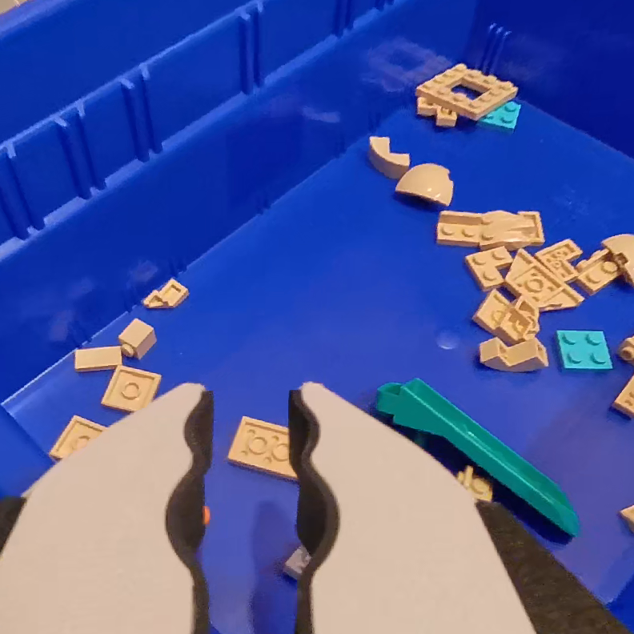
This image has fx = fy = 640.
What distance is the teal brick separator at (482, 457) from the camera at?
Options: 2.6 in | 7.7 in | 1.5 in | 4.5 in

7.7 in

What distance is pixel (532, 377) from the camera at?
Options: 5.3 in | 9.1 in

9.1 in

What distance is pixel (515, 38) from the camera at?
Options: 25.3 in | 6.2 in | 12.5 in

12.5 in

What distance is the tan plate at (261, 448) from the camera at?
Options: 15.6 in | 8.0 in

8.0 in

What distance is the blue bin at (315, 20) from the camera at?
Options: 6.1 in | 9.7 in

9.7 in

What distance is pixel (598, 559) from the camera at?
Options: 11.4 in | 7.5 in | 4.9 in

7.5 in

